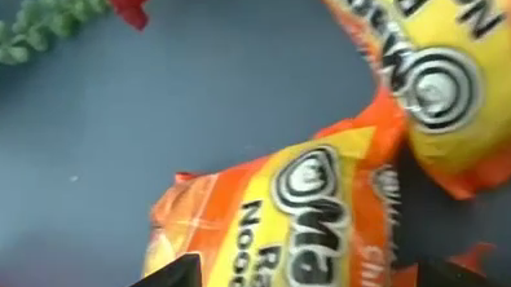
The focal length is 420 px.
Q1. If a robot wrongly reported which side of the orange Chicken Flavor packet at [285, 220] the plant at [52, 14] is on, what did it report, right or left?
1) left
2) right
A1. 2)

Q2. Suppose the picture were reflected as in a mirror. Where would the plant at [52, 14] sit relative to the gripper, left or right?
1) left
2) right
A2. 2)

Q3. Is it correct to say that the orange Chicken Flavor packet at [285, 220] sits nearer to the camera than the plant at [52, 14]?
1) yes
2) no
A3. 1)

Q4. If the camera's view of one object were obstructed by the other after lining them up, which would be getting obstructed, the orange Chicken Flavor packet at [285, 220] or the plant at [52, 14]?
1) the plant
2) the orange Chicken Flavor packet
A4. 1)

Q5. Reading the photo row by row from the top, which of the orange Chicken Flavor packet at [285, 220] or the plant at [52, 14] would you reach first?
1) the plant
2) the orange Chicken Flavor packet
A5. 1)

